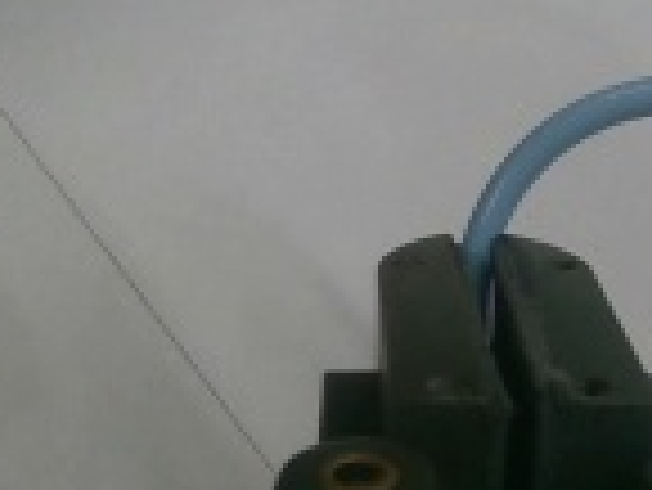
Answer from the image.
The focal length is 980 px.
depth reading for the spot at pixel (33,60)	21.8cm
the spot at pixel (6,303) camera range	19.4cm
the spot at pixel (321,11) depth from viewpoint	22.5cm
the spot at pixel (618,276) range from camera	19.8cm
